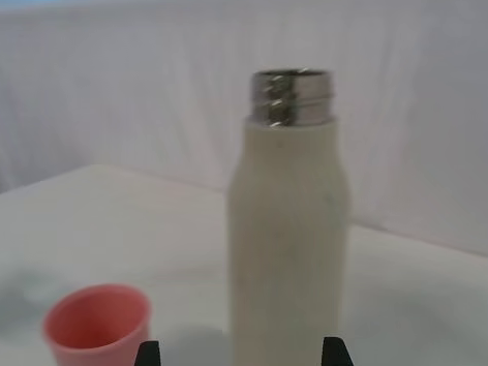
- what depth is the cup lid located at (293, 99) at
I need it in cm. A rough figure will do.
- 18 centimeters, roughly.
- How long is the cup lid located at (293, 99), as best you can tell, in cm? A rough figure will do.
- Probably 4 centimeters.
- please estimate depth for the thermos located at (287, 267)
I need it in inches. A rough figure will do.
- Roughly 8 inches from the viewpoint.
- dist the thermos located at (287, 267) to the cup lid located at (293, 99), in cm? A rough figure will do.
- It's about 8 centimeters.
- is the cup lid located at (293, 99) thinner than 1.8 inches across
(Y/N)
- Y
